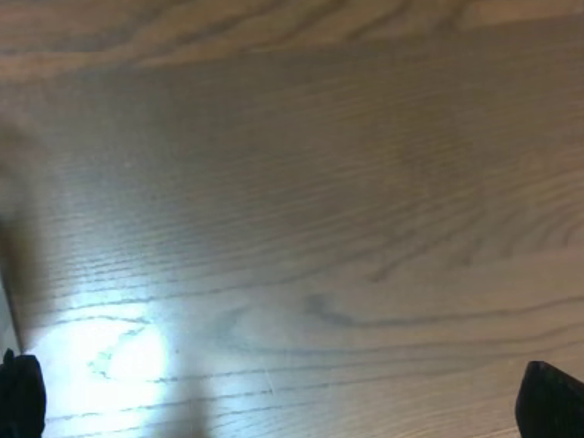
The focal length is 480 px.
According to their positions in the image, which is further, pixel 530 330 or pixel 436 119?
pixel 530 330

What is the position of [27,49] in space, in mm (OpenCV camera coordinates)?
(-165, -106, 294)

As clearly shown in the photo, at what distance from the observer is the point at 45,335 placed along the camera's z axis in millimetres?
340

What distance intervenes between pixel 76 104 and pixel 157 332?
0.559 ft

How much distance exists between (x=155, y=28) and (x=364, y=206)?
7.40 inches

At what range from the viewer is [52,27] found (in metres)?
0.29

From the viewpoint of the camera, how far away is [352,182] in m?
0.35

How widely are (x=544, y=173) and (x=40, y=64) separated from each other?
1.215 ft

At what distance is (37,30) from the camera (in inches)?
11.51

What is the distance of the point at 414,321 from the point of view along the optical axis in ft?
1.28

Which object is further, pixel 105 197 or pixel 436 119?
pixel 436 119

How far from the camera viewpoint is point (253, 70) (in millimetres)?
321

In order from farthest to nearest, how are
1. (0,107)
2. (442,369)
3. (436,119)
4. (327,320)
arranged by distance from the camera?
(442,369) > (327,320) > (436,119) > (0,107)

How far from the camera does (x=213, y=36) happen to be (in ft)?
1.02

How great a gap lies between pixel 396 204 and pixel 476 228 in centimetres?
7.1

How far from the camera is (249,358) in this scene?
14.68 inches

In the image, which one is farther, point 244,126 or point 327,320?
point 327,320

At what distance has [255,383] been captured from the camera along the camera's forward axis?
1.245ft

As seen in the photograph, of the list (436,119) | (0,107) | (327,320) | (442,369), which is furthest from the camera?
(442,369)

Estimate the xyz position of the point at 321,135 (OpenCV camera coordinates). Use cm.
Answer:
(2.1, -5.9, 33.9)

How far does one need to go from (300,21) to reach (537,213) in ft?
0.78

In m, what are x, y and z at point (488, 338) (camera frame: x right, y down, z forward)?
(0.166, 0.101, 0.408)

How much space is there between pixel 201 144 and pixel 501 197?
0.23 m
